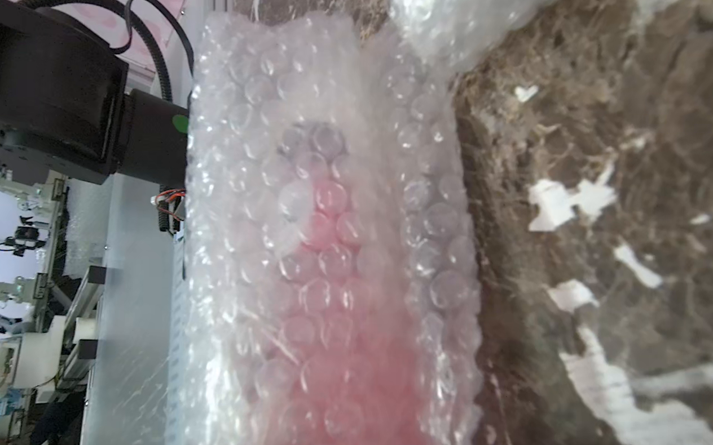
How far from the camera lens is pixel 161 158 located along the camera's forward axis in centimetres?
29.3

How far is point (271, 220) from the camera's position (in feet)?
0.36

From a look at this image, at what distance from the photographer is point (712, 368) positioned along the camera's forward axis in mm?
75

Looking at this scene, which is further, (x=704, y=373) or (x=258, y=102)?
(x=258, y=102)

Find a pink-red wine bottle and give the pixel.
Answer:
(347, 363)

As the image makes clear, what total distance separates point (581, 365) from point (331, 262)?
0.224 feet

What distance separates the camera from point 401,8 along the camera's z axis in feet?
0.38

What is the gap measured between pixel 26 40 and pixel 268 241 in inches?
9.45

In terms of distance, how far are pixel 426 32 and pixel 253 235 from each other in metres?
0.07

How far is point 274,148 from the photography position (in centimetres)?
11.7

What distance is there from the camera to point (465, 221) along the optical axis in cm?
11.5

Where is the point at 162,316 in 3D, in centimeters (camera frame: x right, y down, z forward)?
(-18.9, 8.7, 36.4)

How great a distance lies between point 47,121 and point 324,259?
232mm

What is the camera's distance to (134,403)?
384 mm

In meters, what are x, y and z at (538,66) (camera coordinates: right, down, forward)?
(0.056, -0.044, 0.120)

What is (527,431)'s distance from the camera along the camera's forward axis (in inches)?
3.87

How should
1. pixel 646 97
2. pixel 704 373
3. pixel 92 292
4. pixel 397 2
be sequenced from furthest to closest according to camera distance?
pixel 92 292, pixel 397 2, pixel 646 97, pixel 704 373

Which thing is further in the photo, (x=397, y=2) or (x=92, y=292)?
(x=92, y=292)
